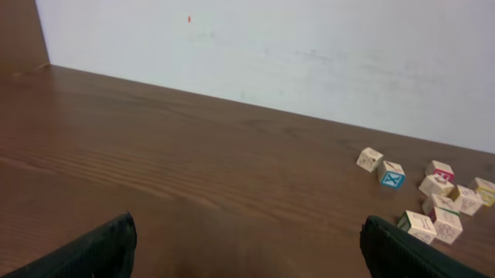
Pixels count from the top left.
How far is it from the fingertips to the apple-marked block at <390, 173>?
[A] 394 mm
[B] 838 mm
A
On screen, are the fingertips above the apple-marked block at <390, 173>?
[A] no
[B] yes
A
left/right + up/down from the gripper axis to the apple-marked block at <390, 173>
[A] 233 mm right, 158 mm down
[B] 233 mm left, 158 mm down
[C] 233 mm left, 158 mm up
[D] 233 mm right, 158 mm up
A
